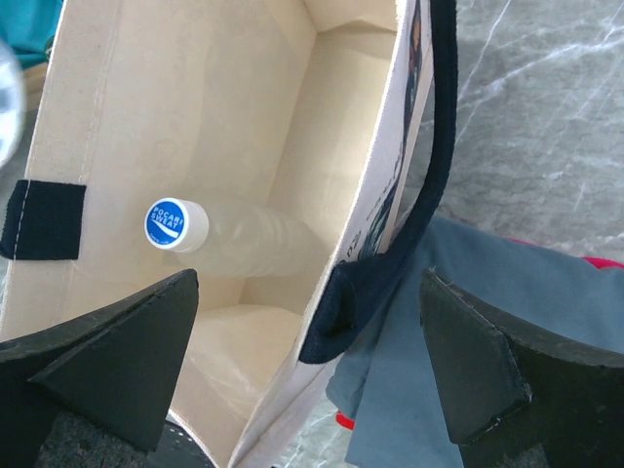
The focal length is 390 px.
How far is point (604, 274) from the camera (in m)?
0.29
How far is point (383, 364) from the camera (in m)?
0.34
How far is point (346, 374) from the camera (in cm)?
35.8
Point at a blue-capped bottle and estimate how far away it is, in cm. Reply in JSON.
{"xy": [221, 238], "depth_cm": 24.2}
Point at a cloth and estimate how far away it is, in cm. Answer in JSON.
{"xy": [382, 384], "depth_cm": 33.4}
